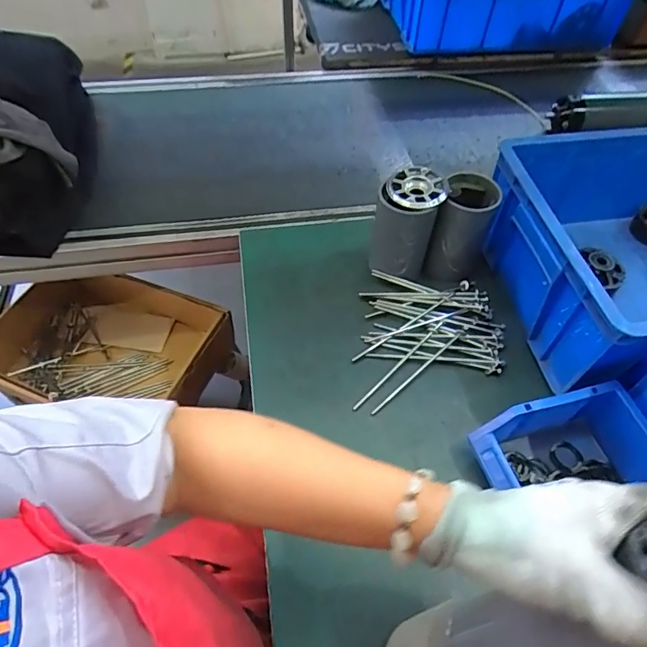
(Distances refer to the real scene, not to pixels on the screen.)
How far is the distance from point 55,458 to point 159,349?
2.181 ft

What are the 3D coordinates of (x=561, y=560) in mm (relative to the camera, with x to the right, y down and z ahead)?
(117, 116, 227)

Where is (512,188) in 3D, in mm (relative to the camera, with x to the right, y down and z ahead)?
(230, -165, 562)

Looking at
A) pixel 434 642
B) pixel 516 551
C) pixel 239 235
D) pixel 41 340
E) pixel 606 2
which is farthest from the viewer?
pixel 606 2

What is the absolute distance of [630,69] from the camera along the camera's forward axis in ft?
3.506

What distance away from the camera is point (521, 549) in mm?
237

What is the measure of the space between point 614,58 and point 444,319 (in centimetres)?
95.0

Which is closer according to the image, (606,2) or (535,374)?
(535,374)

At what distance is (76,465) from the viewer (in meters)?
0.245

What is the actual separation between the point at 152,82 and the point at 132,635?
1008 mm

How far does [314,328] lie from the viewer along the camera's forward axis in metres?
0.579

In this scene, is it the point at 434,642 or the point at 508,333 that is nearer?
the point at 434,642

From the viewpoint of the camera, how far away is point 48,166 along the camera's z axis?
66.2 cm

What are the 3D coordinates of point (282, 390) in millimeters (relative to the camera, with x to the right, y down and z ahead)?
(-46, 76, 523)

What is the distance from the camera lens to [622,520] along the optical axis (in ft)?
0.795

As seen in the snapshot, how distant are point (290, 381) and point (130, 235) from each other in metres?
0.352

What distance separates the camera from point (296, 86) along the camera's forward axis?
0.990 meters

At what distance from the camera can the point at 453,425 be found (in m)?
0.518

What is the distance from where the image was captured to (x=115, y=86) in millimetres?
946

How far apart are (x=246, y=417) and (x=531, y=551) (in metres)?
0.192

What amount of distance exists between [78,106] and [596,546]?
102.8cm

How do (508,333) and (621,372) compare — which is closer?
(621,372)

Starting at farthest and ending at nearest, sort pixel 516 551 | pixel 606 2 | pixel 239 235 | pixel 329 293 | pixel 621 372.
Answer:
pixel 606 2 > pixel 239 235 > pixel 329 293 > pixel 621 372 > pixel 516 551
